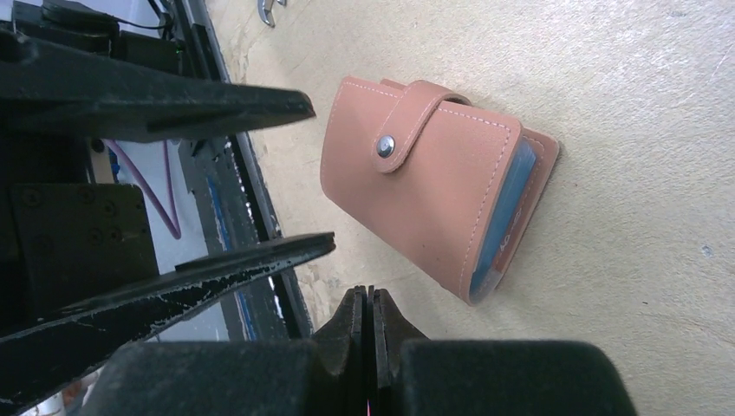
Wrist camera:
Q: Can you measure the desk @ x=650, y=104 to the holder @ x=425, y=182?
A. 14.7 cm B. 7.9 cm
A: B
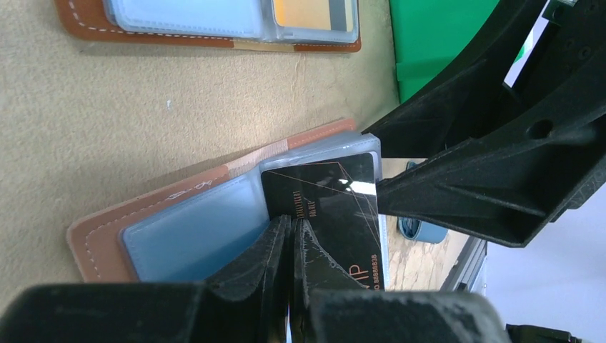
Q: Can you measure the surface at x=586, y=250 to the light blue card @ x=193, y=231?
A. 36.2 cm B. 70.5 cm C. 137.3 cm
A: B
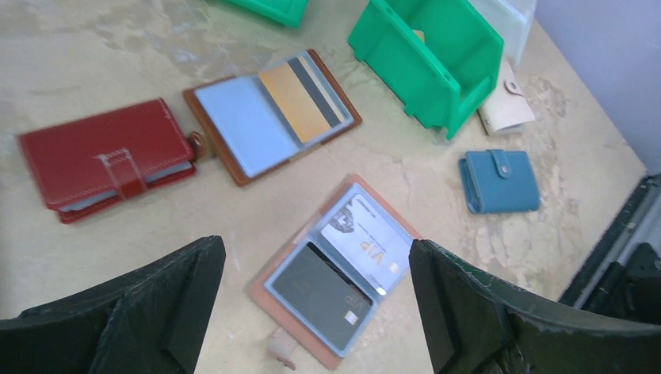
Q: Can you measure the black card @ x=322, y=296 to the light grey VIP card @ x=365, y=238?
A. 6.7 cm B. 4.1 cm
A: A
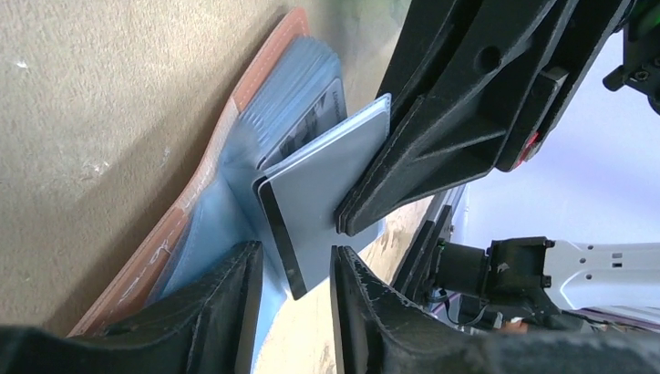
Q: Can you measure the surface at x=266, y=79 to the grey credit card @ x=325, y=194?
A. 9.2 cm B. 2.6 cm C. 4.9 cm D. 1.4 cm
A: C
